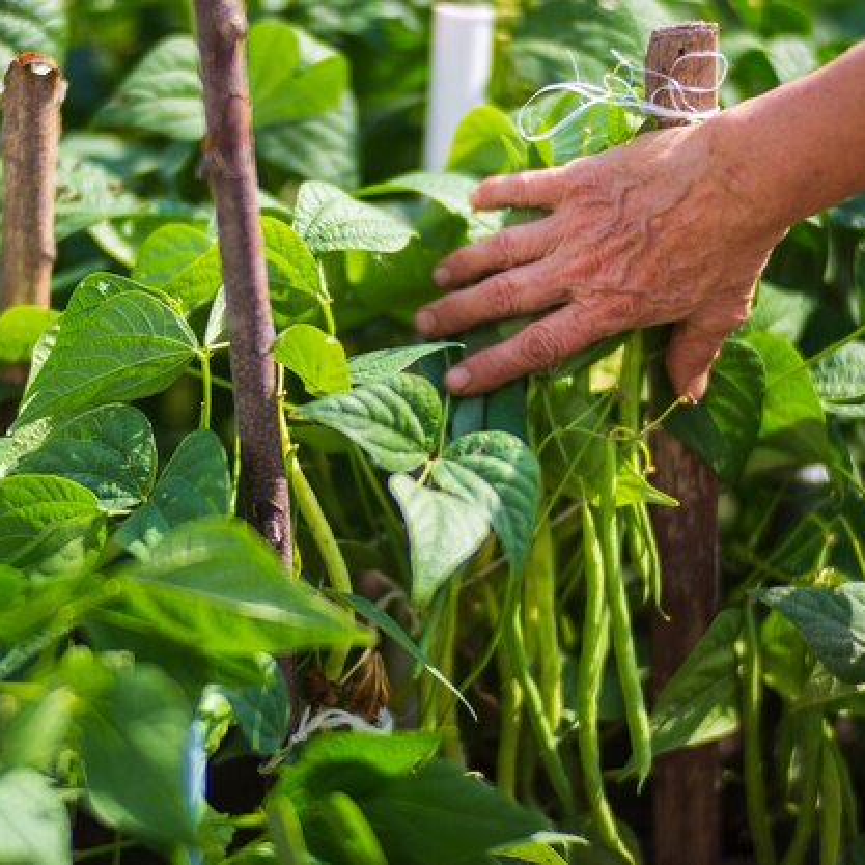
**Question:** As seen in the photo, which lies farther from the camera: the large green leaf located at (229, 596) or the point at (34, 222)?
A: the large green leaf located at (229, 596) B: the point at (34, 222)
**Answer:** B

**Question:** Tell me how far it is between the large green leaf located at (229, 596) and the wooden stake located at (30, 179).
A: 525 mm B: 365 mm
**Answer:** B

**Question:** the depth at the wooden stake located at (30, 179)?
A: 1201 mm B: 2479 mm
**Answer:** A

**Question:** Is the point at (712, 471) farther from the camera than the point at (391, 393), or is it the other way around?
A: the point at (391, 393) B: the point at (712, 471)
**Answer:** B

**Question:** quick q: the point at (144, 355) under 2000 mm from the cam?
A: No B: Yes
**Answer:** B

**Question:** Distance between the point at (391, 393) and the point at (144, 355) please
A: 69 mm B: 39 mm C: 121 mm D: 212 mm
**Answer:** C

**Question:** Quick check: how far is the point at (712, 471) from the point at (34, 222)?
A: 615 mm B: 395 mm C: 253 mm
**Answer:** B

